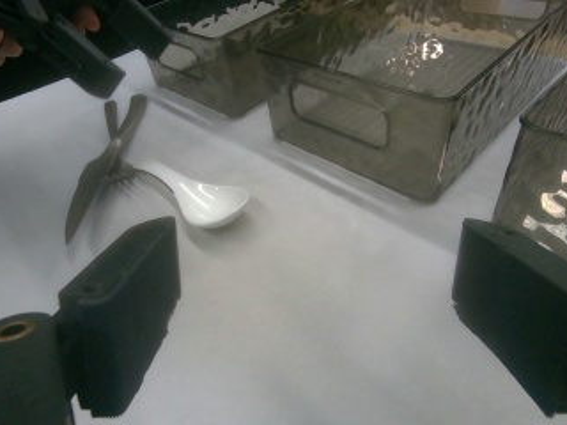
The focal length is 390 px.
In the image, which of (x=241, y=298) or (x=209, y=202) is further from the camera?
(x=209, y=202)

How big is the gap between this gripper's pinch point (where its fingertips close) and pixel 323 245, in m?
0.13

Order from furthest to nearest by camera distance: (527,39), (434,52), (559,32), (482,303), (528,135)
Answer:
(434,52), (559,32), (527,39), (528,135), (482,303)

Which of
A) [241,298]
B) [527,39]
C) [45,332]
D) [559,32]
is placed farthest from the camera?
[559,32]

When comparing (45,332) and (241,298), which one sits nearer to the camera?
(45,332)

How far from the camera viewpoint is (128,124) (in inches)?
14.68

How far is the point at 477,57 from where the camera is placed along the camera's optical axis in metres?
0.39

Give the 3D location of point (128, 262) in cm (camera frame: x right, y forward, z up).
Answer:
(-3.0, 7.5, -1.0)

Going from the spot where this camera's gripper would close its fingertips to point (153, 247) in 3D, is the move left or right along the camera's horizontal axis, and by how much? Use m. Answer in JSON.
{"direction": "left", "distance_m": 0.036}

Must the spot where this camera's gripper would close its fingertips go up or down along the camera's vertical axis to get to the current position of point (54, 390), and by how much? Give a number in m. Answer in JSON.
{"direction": "down", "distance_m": 0.017}

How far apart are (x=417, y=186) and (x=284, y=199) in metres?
0.09

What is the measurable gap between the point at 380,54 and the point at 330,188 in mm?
202

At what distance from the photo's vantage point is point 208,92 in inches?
14.44

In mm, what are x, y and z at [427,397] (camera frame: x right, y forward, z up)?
(63, 169, -81)

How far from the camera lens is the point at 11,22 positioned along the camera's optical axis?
0.618 feet

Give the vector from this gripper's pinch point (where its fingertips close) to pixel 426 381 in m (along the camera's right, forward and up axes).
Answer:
(0.056, 0.061, -0.070)

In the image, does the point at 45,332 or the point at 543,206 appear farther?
the point at 543,206

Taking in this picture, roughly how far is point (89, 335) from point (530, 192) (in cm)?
20.4

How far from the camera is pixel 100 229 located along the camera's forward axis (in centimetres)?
27.5

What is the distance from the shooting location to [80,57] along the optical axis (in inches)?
8.09

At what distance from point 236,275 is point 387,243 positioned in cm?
9.3

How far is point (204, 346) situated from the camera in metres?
0.20

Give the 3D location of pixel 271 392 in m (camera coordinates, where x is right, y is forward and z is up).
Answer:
(-0.005, 0.178, -0.084)

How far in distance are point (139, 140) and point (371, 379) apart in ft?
0.95

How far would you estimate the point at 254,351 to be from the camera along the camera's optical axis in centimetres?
19.4

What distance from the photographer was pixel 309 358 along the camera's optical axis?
0.19 m

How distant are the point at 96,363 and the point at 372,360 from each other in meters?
0.15
